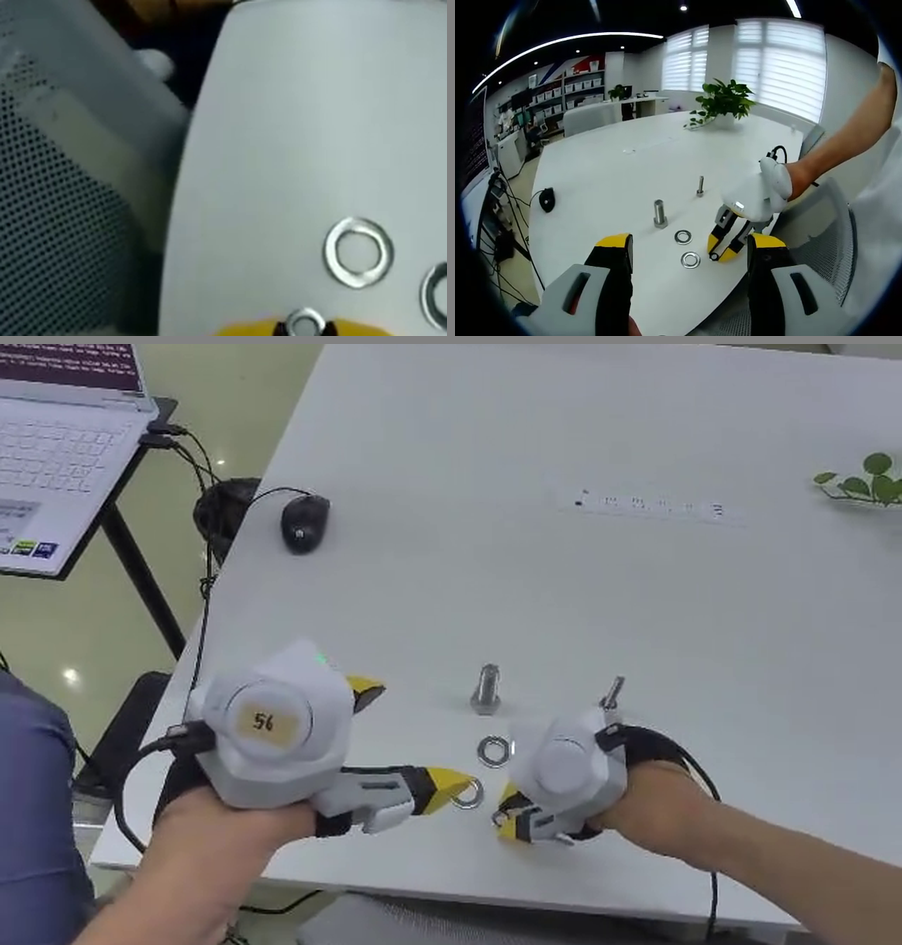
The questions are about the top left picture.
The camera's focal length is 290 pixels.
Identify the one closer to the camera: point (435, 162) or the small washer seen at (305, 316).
The small washer seen at (305, 316)
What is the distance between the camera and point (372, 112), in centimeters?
16.7 cm
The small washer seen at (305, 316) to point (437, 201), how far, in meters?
0.095 m
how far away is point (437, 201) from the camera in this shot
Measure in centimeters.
12.4 cm
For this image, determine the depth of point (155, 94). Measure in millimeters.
182 mm
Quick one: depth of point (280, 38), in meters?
0.229 m
